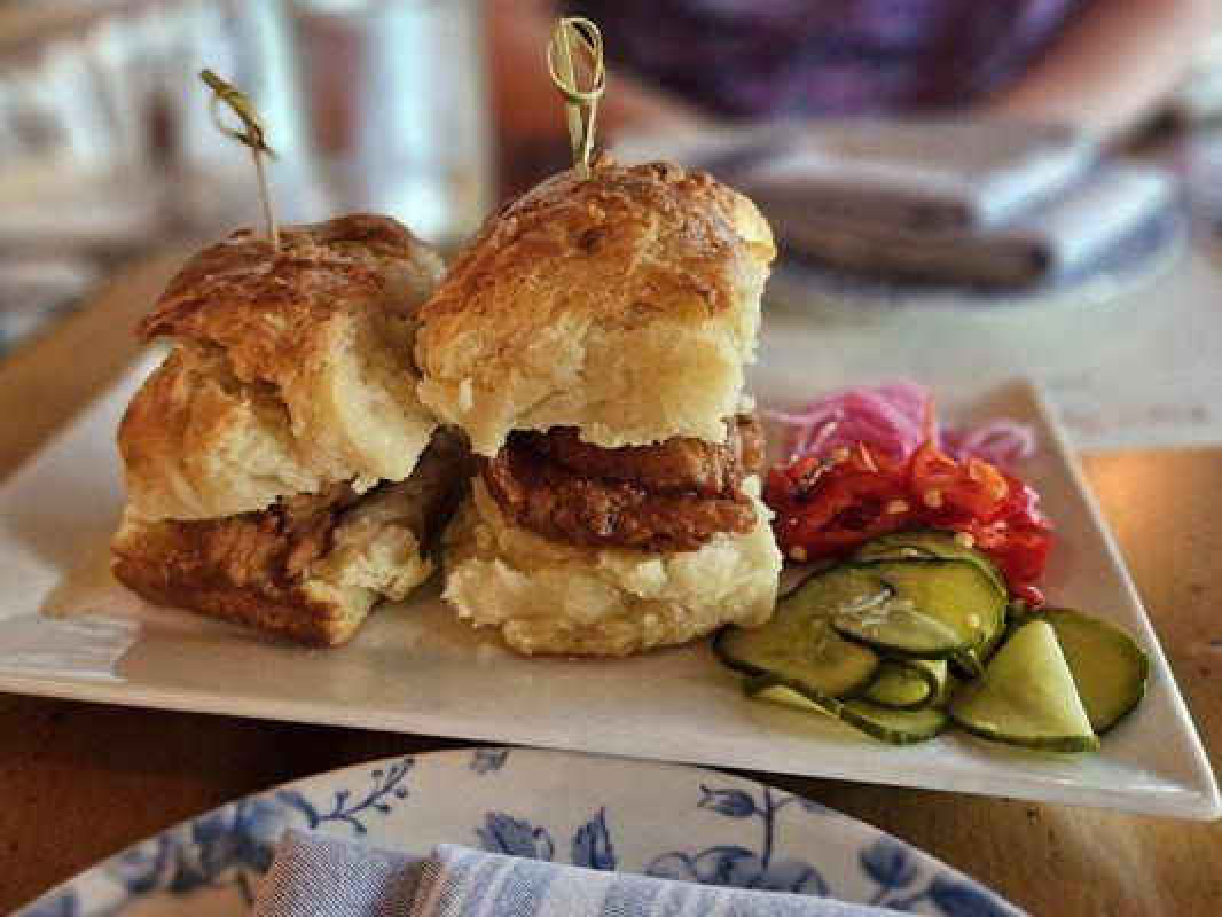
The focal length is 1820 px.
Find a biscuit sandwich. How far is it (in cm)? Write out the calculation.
Position in the image: (608, 413)
Endpoints: (604, 652), (608, 161)
Size in pixels = √((608 - 604)² + (652 - 161)²) = 491 px
Real size ≈ 10.3 cm
Depth = focal length × real size / size in pixels = 1820 × 10.3 / 491 = 38.2 cm
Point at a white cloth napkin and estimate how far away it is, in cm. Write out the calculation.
Position in the image: (989, 248)
Endpoints: (787, 248), (1168, 207)
Size in pixels = √((1168 - 787)² + (248 - 207)²) = 383 px
Real size ≈ 13.0 cm
Depth = focal length × real size / size in pixels = 1820 × 13.0 / 383 = 61.8 cm
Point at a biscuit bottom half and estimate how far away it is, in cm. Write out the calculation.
Position in the image: (294, 555)
Endpoints: (124, 583), (441, 523)
Size in pixels = √((441 - 124)² + (583 - 523)²) = 323 px
Real size ≈ 7.1 cm
Depth = focal length × real size / size in pixels = 1820 × 7.1 / 323 = 40.0 cm
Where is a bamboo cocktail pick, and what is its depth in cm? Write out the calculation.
Position in the image: (246, 140)
Endpoints: (212, 72), (278, 253)
Size in pixels = √((278 - 212)² + (253 - 72)²) = 193 px
Real size ≈ 4.2 cm
Depth = focal length × real size / size in pixels = 1820 × 4.2 / 193 = 39.6 cm
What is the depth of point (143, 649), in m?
0.39
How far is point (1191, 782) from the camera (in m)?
0.34
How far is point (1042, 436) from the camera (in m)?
0.46
